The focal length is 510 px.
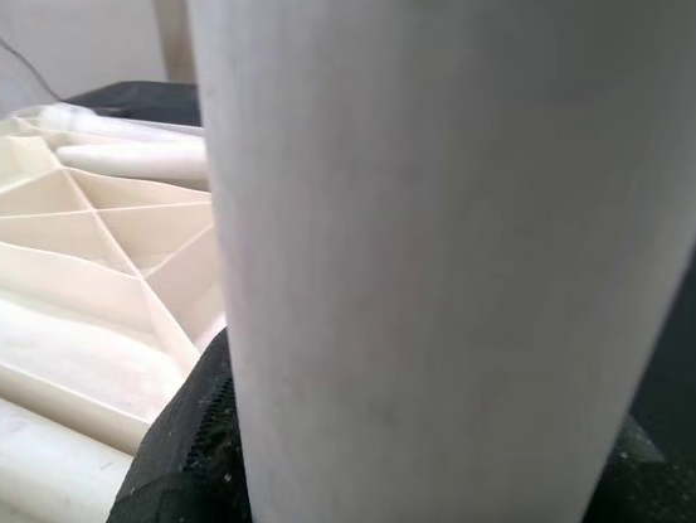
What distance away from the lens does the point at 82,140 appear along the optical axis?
1.289ft

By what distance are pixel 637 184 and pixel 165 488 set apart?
2.23 inches

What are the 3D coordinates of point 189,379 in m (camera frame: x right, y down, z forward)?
(-0.022, 0.017, 0.071)

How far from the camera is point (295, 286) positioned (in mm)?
50

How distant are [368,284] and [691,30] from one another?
32 mm

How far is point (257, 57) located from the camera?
4.3cm

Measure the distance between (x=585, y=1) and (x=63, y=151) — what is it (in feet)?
1.345

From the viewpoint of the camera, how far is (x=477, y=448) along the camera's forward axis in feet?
0.179

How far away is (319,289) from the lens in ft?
0.162

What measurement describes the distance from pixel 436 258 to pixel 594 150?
0.016 m

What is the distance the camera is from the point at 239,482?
0.195 feet

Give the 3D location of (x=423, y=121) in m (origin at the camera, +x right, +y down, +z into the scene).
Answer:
(0.006, -0.011, 0.042)

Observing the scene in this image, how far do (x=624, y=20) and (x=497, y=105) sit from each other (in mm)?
10

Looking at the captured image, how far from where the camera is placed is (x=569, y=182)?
0.142 feet

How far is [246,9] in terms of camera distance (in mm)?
42

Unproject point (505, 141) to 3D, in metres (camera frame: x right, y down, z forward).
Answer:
(0.013, -0.010, 0.042)

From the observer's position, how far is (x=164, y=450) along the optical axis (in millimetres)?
61
